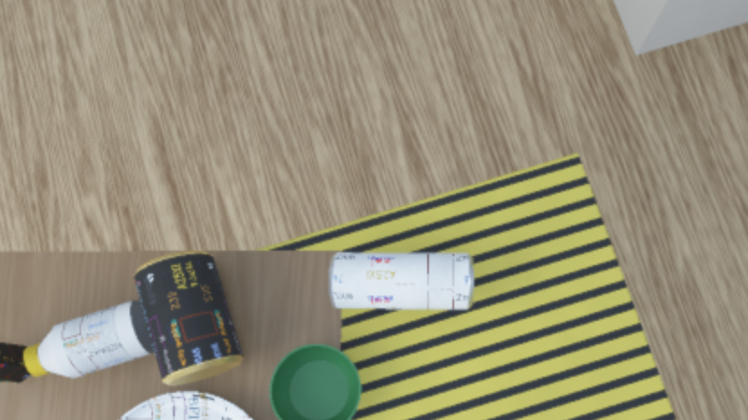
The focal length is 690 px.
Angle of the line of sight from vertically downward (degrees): 17 degrees
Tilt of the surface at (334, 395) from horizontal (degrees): 0 degrees
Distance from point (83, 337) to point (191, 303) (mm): 109 mm
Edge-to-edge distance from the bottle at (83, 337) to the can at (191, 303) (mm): 9 mm
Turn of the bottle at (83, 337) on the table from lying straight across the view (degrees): 17 degrees
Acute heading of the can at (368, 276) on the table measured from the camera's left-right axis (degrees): 2 degrees
